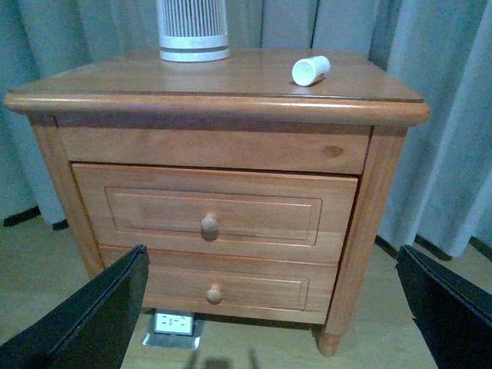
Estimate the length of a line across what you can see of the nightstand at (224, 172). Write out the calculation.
True size: about 45.9 cm
Opposite edges: (30, 120), (381, 215)
Size in the image = sqrt((381 - 30)^2 + (215 - 120)^2) = 364 px
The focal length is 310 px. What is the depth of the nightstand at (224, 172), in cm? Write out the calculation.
Distance = focal length * true size / size in the image = 310 * 45.9 / 364 = 39.1 cm
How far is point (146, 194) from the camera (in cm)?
41.6
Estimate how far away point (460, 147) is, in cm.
68.5
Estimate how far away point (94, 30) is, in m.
0.694
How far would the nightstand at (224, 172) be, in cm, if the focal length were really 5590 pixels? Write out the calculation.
Distance = focal length * true size / size in the image = 5590 * 45.9 / 364 = 704.9 cm
